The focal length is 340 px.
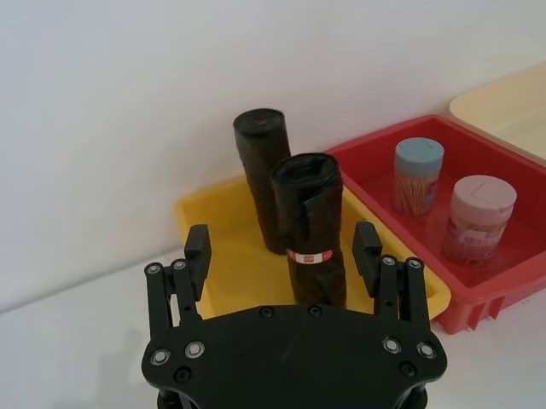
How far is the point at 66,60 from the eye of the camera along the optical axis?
28.6 cm

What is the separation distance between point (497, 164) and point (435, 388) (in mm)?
248

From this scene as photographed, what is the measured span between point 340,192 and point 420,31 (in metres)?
0.28

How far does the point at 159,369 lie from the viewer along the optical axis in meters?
0.10

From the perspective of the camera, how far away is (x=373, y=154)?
0.43m

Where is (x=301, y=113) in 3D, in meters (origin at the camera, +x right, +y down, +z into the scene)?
(0.032, -0.102, 0.401)

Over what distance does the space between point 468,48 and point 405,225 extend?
0.815ft

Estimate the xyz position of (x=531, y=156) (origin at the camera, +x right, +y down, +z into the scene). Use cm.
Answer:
(26.1, -4.4, 33.7)

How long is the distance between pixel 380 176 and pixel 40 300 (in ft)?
1.43

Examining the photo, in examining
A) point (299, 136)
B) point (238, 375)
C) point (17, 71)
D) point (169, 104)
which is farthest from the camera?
point (299, 136)

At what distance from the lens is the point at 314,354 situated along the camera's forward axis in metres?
0.10

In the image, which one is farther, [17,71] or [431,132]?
[431,132]

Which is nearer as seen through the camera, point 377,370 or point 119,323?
point 377,370

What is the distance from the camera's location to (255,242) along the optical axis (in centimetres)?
40.1

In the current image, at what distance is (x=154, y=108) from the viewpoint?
332 millimetres

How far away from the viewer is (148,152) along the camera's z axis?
351 millimetres

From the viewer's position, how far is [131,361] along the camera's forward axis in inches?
11.91

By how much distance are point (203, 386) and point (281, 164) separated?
0.552 feet

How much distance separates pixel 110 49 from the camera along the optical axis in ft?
0.97

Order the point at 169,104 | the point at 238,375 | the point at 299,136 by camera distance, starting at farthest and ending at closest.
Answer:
the point at 299,136 > the point at 169,104 > the point at 238,375

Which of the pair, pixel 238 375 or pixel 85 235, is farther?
pixel 85 235

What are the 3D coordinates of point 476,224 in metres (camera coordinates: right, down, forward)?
(0.179, 0.022, 0.296)

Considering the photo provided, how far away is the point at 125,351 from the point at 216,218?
0.547 feet
